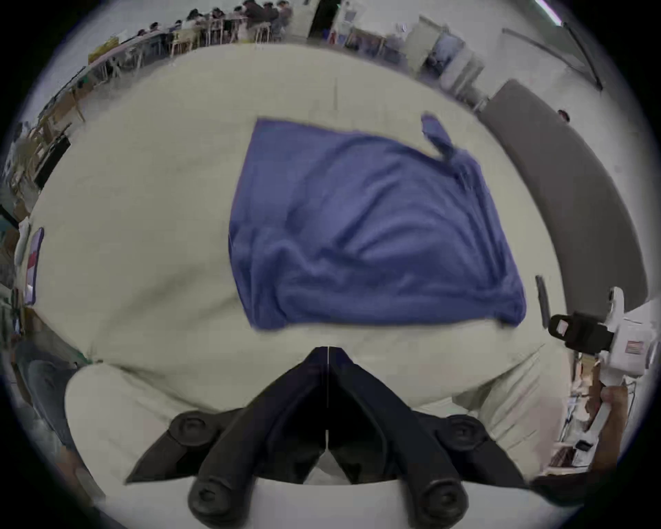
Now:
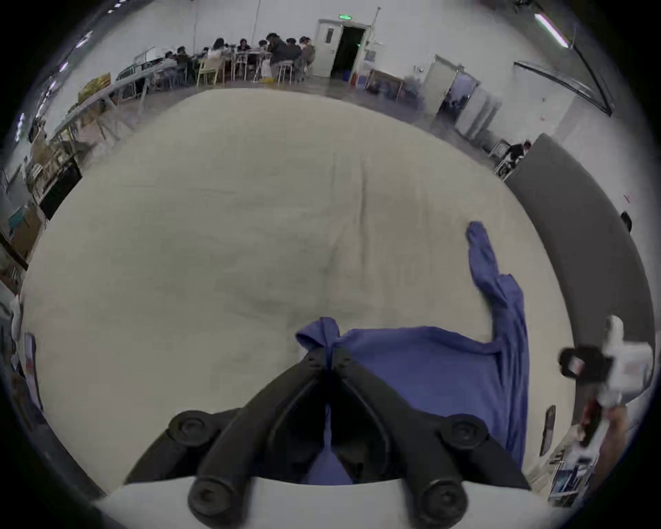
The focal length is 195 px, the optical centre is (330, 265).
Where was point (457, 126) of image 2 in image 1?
[440, 81]
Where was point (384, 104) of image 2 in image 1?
[364, 57]
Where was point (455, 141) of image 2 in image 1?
[437, 92]
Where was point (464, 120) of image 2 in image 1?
[447, 76]
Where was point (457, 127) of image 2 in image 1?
[440, 82]
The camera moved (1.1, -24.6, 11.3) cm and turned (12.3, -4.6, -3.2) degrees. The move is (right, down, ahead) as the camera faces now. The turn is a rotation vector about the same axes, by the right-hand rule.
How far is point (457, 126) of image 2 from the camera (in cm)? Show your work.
In image 1: (440, 81)
Lens distortion: too large to triangulate
Depth by eye ≈ 450.7 cm
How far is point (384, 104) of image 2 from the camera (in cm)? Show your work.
In image 1: (364, 57)
Lens distortion: too large to triangulate
Depth by eye ≈ 337.2 cm
